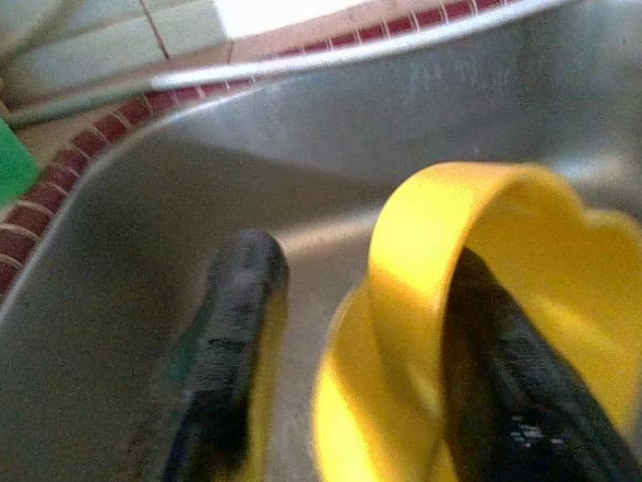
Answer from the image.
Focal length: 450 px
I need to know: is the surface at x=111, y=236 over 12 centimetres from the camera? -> Yes
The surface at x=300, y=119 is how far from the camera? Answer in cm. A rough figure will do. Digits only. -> 30
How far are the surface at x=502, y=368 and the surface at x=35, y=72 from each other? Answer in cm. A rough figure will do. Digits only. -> 41
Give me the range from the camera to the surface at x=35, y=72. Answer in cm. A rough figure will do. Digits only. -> 35
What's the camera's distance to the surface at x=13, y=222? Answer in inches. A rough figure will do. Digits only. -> 8
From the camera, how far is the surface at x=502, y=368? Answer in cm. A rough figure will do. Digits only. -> 6
